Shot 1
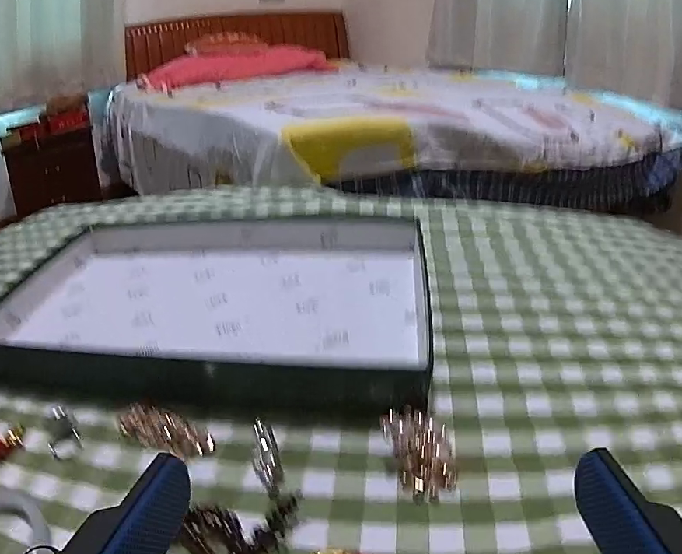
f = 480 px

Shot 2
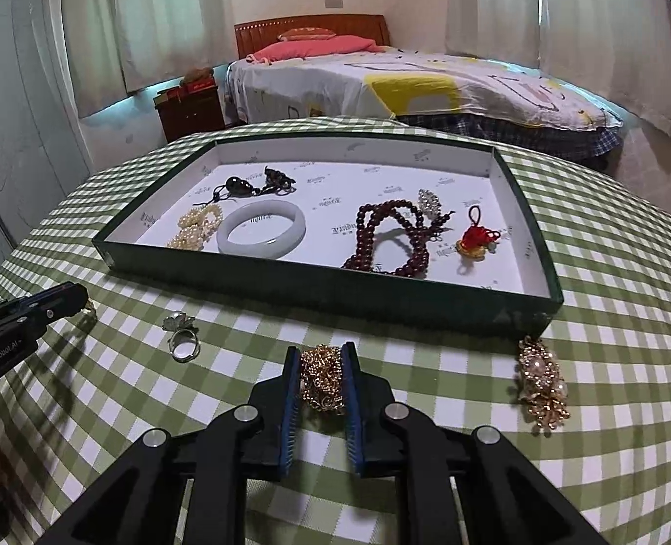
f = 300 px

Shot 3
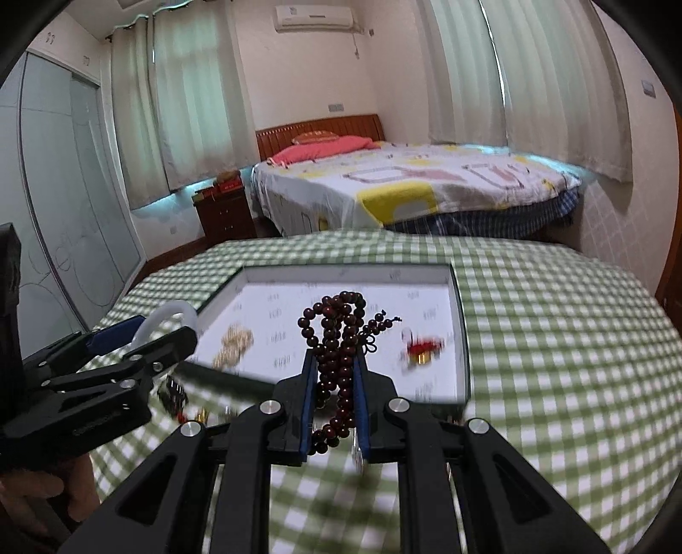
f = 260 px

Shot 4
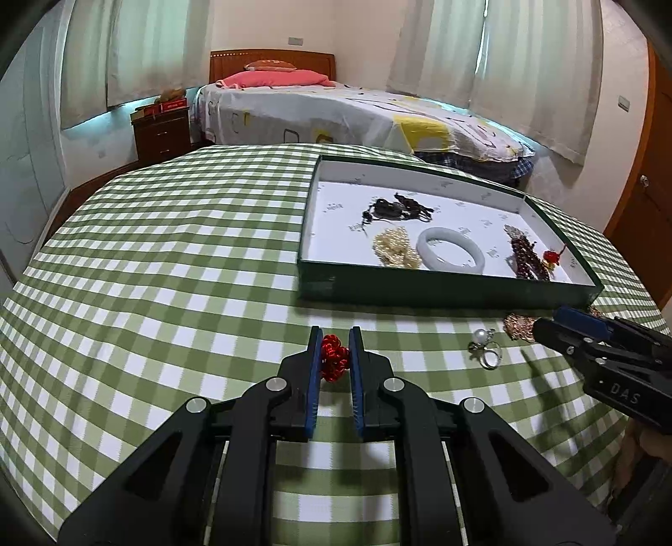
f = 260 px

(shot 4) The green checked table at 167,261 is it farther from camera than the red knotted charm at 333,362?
yes
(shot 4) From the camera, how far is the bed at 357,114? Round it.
55 centimetres
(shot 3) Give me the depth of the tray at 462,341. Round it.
21 centimetres
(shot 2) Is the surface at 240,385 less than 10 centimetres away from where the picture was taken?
no
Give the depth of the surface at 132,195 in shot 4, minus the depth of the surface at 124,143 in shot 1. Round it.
-155 centimetres
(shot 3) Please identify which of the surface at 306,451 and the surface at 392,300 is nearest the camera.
the surface at 306,451
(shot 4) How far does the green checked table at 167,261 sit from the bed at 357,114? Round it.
56 centimetres
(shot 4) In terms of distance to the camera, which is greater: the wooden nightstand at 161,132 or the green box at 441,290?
the wooden nightstand
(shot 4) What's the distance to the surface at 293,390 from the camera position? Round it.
8 centimetres
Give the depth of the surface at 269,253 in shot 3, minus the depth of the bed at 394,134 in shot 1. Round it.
-19 centimetres
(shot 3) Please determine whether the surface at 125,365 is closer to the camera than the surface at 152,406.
yes
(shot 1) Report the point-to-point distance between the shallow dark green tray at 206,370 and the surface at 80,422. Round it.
9 centimetres
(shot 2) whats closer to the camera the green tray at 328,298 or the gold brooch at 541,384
the gold brooch
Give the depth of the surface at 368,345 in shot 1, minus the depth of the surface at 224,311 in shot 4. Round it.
14 centimetres
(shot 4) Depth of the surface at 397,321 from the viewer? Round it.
17 centimetres
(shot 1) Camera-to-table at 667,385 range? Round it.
25 centimetres
